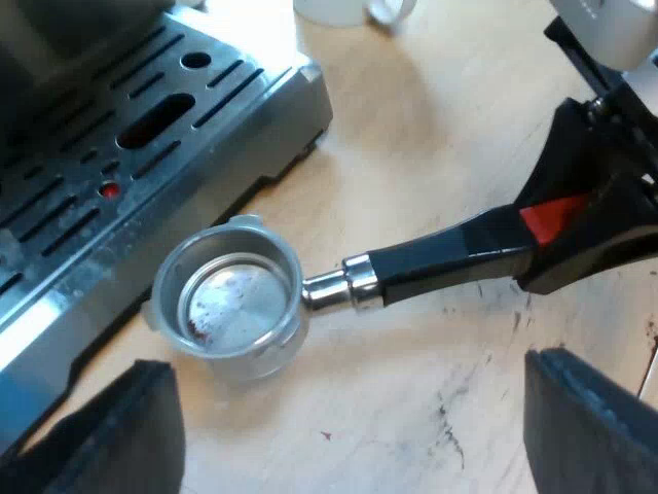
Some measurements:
Calculate the distance from pixel <622, 213> to pixel <332, 58>. [metres] -> 0.314 m
Tell me whether the holder at <232, 305> is closer to the camera than pixel <352, 84>. -> yep
